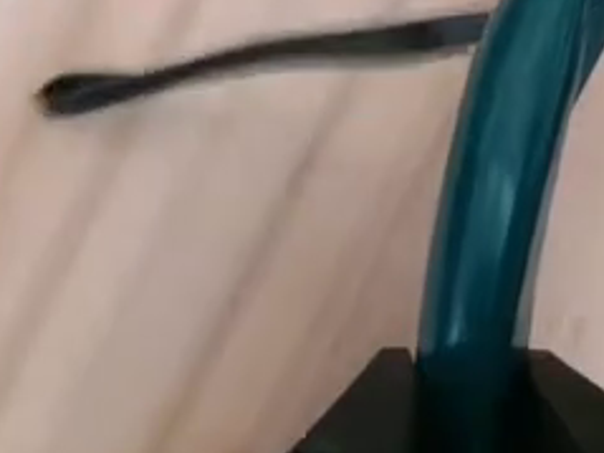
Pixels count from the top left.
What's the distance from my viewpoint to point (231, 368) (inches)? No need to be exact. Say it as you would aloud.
Seven inches
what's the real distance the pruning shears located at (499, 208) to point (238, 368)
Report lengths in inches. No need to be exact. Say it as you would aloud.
Four inches
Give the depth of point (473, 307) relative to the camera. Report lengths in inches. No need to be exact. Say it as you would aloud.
Four inches
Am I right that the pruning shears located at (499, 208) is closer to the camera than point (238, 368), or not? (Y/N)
Y
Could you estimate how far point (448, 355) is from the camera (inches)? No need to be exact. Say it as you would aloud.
Four inches
